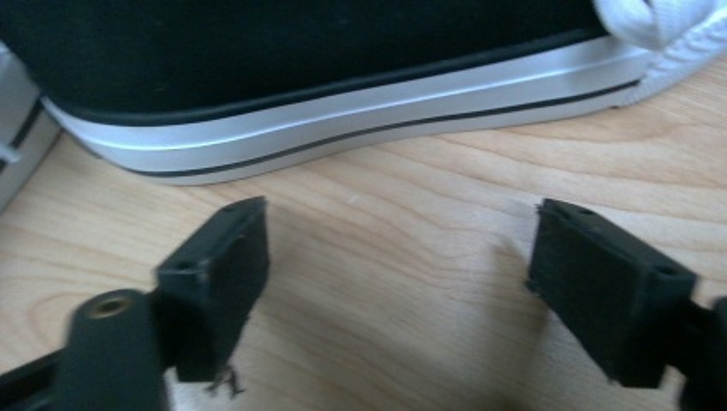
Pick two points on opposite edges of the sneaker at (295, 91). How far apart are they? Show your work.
True size ≈ 17.6 cm
Endpoints: (45, 91), (657, 91)
Apparent size = 657 - 45 = 612 px
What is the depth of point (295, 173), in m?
0.117
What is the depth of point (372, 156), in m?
0.120
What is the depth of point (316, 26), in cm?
8.2
